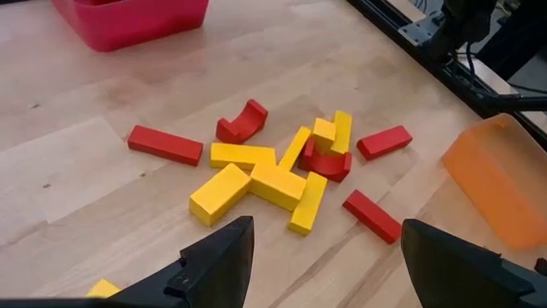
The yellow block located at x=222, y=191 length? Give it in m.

0.065m

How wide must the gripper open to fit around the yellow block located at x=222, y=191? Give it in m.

0.035m

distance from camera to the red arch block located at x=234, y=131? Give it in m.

0.377m

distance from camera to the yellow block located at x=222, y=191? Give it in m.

0.324m

